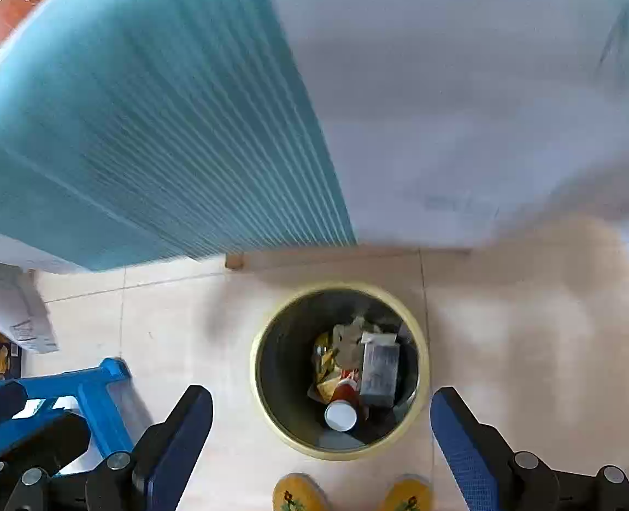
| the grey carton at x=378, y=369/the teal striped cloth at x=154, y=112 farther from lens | The grey carton. |
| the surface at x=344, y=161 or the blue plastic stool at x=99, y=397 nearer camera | The surface at x=344, y=161. |
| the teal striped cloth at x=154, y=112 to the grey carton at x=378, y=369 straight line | 49 cm. |
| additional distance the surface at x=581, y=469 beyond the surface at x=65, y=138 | 34 cm. |
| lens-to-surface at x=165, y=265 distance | 80 cm. |
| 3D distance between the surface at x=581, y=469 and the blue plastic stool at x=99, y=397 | 108 cm. |
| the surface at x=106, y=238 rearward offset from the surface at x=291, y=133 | 8 cm. |
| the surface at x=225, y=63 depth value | 7 cm. |
